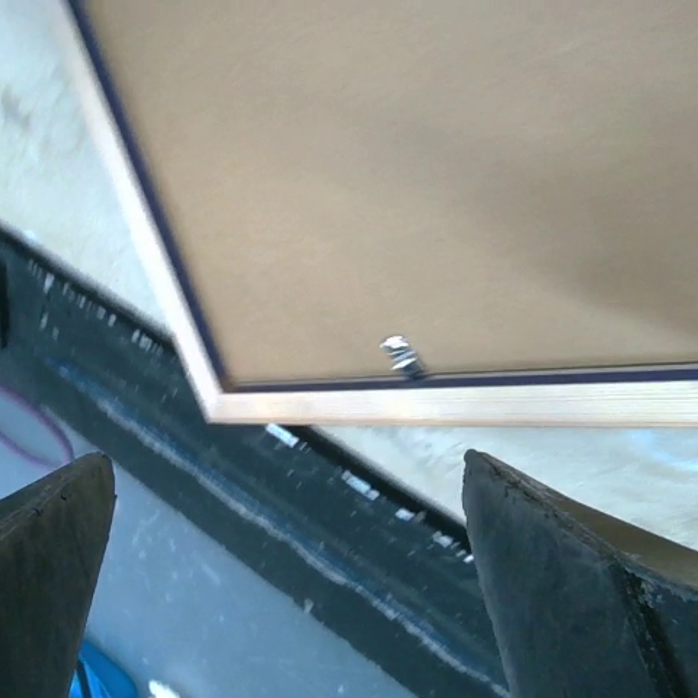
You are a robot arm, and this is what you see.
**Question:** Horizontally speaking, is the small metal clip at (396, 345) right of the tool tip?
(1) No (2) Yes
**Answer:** (2)

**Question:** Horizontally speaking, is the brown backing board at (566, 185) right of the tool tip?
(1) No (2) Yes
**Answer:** (2)

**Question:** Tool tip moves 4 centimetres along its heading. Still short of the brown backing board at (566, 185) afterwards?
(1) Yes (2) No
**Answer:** (1)

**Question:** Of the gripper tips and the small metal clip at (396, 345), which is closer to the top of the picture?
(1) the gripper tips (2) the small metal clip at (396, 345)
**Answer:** (2)

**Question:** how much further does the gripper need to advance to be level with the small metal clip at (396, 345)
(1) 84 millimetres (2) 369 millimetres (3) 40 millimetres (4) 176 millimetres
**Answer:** (1)

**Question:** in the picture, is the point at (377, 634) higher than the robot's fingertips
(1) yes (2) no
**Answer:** (2)

